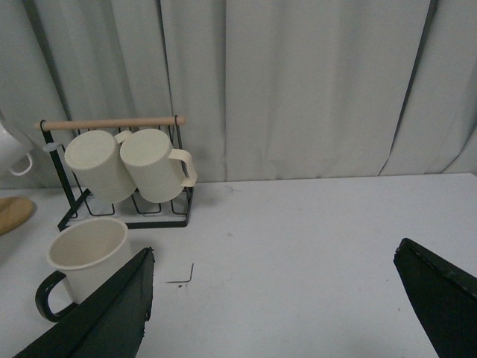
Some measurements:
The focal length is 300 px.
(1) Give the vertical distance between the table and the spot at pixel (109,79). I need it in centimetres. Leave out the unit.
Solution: 23.5
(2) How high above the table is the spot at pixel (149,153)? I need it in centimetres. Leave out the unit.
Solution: 15.6
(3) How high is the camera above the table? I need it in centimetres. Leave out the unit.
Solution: 33.5
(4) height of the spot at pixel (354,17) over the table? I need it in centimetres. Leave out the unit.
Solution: 31.9
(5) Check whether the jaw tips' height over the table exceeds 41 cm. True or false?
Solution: False
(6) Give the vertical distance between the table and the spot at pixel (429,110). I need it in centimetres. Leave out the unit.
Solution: 16.2
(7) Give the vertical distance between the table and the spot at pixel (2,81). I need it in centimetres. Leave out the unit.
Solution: 23.8
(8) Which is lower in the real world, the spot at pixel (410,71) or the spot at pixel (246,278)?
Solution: spot at pixel (246,278)
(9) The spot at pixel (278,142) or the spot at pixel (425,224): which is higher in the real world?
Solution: spot at pixel (278,142)
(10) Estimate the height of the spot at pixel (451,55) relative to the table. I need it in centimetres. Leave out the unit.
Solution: 26.1
